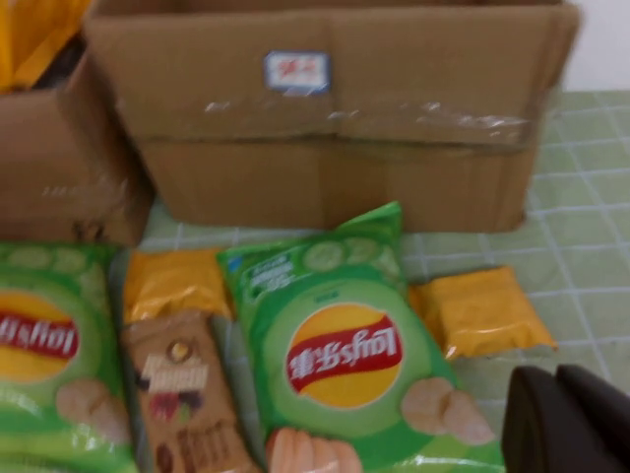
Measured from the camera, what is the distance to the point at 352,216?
46.1cm

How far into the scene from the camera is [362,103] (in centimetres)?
36.6

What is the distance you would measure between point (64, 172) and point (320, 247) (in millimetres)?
183

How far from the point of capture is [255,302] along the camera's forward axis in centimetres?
37.7

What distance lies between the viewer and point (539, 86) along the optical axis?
13.64 inches

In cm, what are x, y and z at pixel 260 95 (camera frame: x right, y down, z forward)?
(-3.3, -9.6, 37.1)

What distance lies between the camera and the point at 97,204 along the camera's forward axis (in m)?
0.436

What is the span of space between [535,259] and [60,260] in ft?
1.113

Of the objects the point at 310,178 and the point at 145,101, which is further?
the point at 310,178

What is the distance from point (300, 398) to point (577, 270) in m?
0.233

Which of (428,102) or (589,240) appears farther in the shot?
(589,240)

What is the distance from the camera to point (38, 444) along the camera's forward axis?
0.327m

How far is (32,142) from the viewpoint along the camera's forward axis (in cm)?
39.0

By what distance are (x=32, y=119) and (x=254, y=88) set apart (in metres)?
0.140

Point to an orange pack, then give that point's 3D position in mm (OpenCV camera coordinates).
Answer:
[482,311], at (109, 40, 383)

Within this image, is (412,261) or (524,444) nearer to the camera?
(524,444)

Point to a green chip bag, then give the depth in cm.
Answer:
(346, 355), 33.4 cm

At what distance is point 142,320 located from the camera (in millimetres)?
411

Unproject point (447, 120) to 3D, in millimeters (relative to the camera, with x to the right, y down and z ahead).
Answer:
(83, -79, 368)
